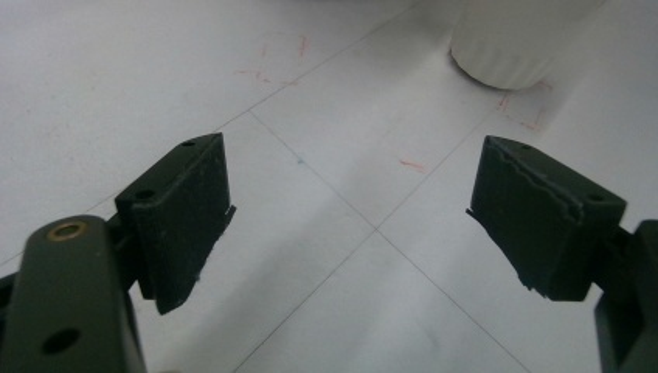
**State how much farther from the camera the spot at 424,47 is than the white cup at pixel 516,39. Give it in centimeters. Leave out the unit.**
4.7

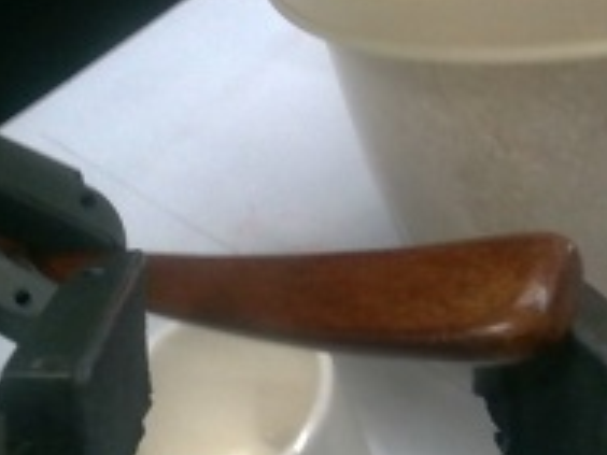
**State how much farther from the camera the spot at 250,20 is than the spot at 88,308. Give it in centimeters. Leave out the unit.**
42.3

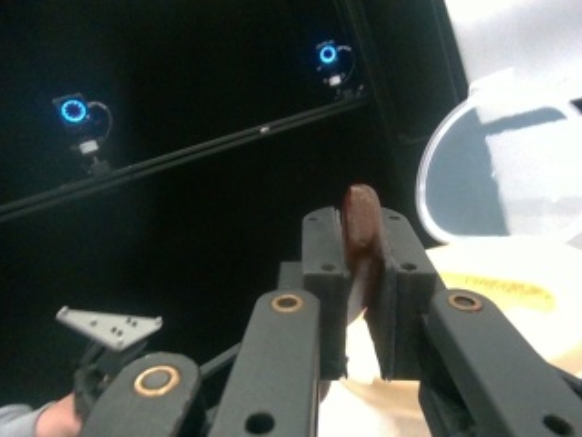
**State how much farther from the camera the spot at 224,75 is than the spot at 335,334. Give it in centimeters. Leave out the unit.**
121.8

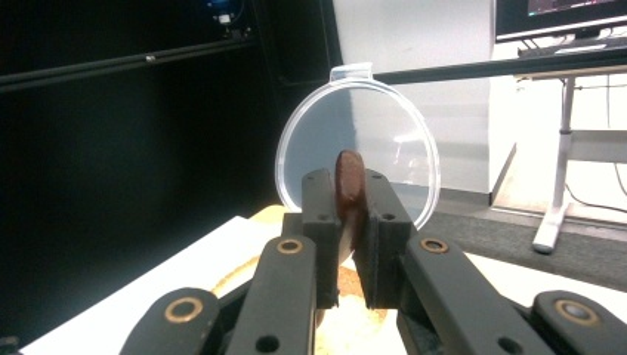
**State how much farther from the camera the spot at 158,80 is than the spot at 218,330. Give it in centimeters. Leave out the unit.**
109.2

